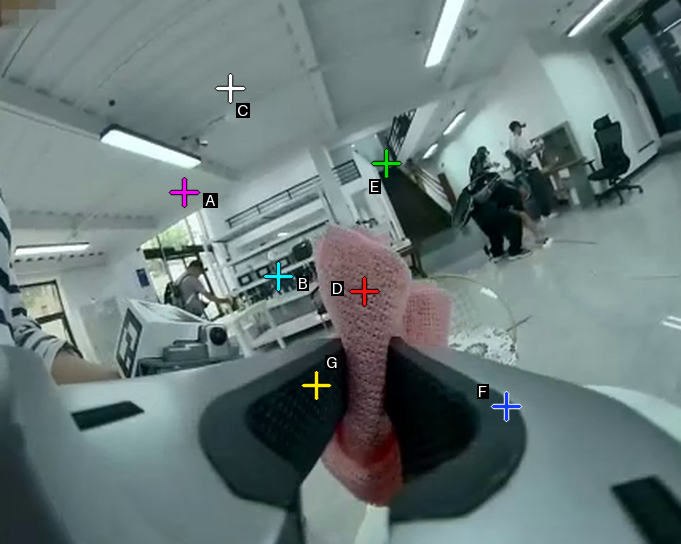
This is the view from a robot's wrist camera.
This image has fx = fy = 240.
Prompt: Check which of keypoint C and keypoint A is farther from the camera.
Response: keypoint A

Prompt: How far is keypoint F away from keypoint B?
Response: Roughly 11.8 feet in a straight line.

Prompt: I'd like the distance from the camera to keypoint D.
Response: Close to 0.3 feet.

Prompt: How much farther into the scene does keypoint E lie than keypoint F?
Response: I'd say 15.5 feet.

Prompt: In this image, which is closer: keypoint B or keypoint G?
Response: The nearer one is keypoint G.

